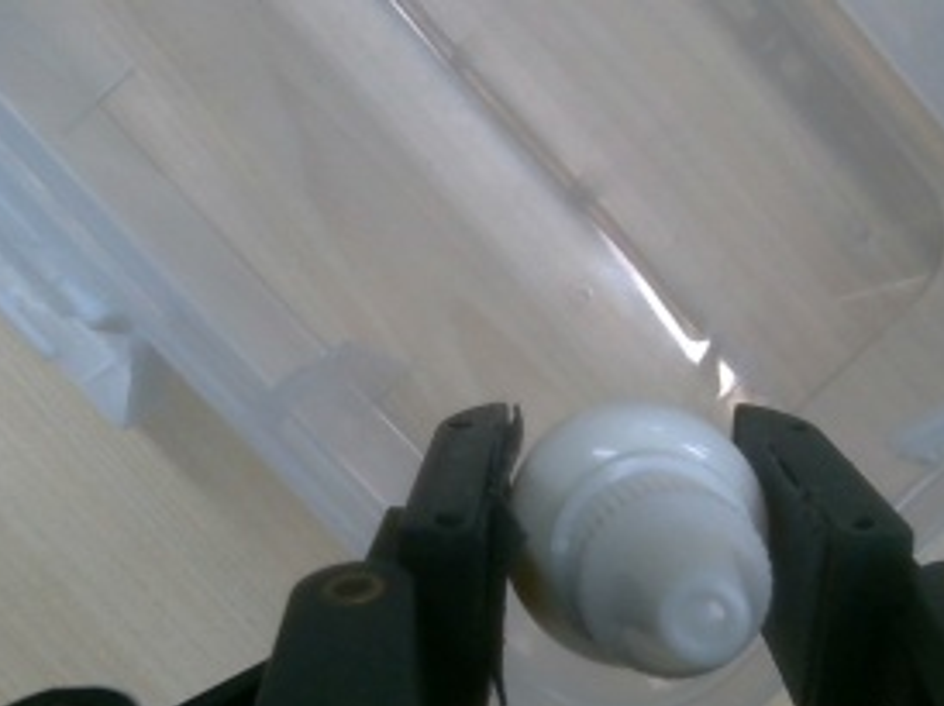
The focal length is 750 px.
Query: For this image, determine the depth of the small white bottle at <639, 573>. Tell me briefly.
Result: From the lens, the small white bottle at <639, 573> is about 7 cm away.
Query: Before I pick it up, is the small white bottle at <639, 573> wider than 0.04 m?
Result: Nope
